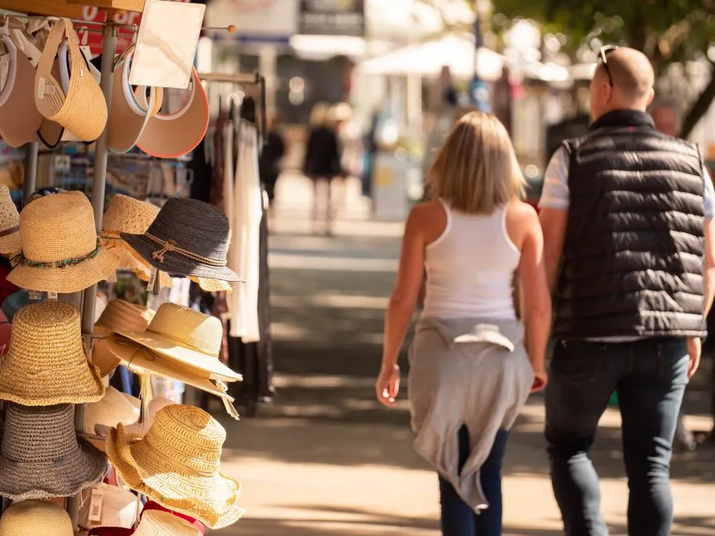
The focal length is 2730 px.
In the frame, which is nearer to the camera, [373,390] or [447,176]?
[447,176]

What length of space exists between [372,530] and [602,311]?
11.2ft

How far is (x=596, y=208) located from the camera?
32.0 ft

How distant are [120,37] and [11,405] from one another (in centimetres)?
415

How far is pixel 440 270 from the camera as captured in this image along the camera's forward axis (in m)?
9.69

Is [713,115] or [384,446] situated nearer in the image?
[384,446]

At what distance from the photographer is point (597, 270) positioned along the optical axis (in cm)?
979

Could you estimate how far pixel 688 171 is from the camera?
9.92 meters

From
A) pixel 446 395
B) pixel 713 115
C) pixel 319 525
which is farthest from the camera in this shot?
pixel 713 115

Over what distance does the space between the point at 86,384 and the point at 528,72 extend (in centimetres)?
3047

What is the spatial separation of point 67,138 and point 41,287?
1.41 m

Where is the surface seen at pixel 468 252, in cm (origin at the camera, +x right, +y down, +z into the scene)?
(39, -6, 960)

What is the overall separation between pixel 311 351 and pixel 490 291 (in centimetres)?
1410

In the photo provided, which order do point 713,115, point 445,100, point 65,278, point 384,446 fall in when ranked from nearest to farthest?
point 65,278 < point 384,446 < point 445,100 < point 713,115

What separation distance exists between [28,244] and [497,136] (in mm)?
2385

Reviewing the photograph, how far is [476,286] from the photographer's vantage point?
9647 millimetres

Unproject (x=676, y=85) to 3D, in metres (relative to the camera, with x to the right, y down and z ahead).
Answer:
(6.16, -3.51, 52.60)

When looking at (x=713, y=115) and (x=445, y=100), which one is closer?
(x=445, y=100)

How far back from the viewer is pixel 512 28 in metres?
46.1

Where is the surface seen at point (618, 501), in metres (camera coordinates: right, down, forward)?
(1.35, 1.21, 14.15)

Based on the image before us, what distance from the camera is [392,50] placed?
4647 cm

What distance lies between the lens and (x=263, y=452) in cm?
1608

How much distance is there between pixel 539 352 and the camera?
9896 mm
